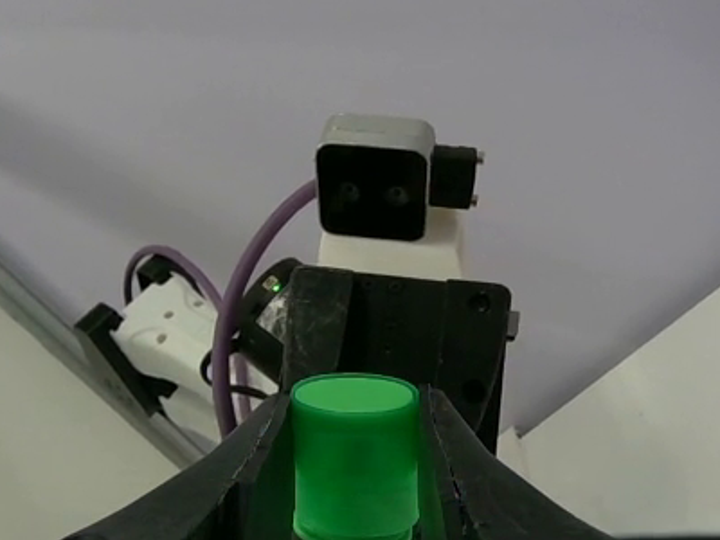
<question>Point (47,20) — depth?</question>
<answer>721 mm.</answer>
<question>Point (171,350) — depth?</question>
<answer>467 mm.</answer>
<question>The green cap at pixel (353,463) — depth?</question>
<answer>127 mm.</answer>
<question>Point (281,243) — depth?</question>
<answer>760 mm.</answer>
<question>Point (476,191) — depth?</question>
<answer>731 mm.</answer>
